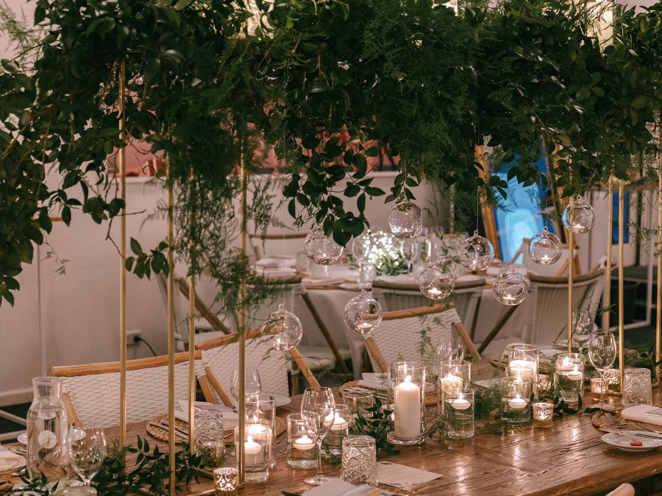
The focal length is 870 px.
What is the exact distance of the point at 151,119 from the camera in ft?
5.35

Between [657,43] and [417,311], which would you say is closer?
[657,43]

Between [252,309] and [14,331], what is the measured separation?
14.4 ft

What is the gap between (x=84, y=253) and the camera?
19.9 ft

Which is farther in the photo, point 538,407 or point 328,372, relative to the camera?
point 328,372

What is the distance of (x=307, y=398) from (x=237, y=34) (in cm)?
90

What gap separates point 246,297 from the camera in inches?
66.2

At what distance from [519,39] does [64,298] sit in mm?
4604

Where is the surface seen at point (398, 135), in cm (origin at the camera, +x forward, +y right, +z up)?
(181, 14, 24)

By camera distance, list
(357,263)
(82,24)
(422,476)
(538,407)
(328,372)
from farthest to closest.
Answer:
(357,263) > (328,372) > (538,407) > (422,476) > (82,24)

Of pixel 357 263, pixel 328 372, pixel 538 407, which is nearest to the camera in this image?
pixel 538 407

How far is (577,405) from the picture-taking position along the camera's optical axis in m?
2.74

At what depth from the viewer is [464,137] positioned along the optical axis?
6.67 ft

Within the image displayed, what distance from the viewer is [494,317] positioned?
5437 millimetres

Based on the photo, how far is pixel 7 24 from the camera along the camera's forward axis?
1.63 metres

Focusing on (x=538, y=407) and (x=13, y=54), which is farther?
(x=13, y=54)

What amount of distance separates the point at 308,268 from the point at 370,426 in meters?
3.68

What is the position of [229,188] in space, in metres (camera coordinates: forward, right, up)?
(1.61, -0.19, 0.11)

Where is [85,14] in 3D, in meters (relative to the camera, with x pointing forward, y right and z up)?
(1.56, -0.44, 0.42)

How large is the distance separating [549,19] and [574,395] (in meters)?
1.25

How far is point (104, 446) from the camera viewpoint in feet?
5.93

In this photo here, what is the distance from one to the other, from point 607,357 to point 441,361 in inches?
21.8

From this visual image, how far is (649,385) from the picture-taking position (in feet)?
8.85
